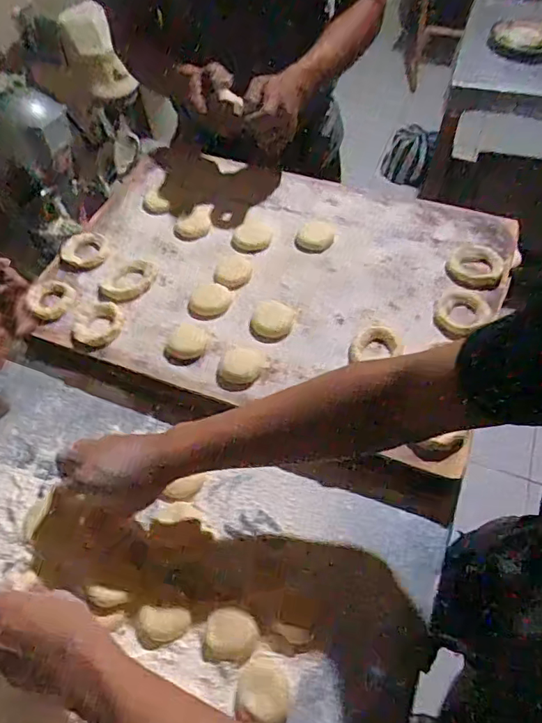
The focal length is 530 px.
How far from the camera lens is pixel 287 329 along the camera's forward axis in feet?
2.202

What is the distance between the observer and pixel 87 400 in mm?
671

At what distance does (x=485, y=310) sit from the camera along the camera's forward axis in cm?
67.2

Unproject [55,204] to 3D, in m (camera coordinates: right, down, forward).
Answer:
(-0.731, -0.533, 1.794)

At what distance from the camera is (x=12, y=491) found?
0.603 meters

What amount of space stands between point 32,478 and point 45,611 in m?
0.206

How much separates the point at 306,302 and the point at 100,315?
0.270 metres

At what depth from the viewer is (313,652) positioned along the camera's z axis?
1.629 ft

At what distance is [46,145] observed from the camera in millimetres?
1624

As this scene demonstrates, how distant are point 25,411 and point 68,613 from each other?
296 mm

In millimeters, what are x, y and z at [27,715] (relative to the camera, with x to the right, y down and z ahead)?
(-214, 311, 465)

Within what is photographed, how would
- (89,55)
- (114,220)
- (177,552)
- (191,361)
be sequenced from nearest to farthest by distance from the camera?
(177,552)
(191,361)
(114,220)
(89,55)

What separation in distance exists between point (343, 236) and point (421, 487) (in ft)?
1.238

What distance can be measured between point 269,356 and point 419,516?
0.251 m

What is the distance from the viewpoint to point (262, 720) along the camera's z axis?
0.462 m

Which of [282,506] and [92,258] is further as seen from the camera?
[92,258]

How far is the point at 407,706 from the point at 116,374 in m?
0.471

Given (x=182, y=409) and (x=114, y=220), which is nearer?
(x=182, y=409)

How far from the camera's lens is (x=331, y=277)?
719 millimetres

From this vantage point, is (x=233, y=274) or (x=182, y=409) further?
(x=233, y=274)

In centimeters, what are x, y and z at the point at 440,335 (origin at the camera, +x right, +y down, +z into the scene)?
(20.9, -3.2, 65.1)

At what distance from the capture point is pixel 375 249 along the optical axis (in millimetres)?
758

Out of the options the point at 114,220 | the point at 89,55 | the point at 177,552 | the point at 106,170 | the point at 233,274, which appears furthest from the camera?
the point at 106,170
